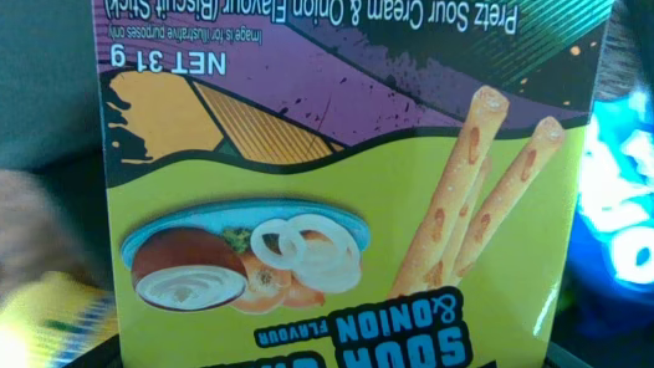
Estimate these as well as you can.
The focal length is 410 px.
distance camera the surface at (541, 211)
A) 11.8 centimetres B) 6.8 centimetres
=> B) 6.8 centimetres
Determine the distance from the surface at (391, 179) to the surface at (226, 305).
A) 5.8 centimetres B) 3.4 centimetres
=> B) 3.4 centimetres
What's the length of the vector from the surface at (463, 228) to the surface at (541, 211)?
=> 1.4 centimetres
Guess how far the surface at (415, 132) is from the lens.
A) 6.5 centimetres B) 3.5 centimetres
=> A) 6.5 centimetres
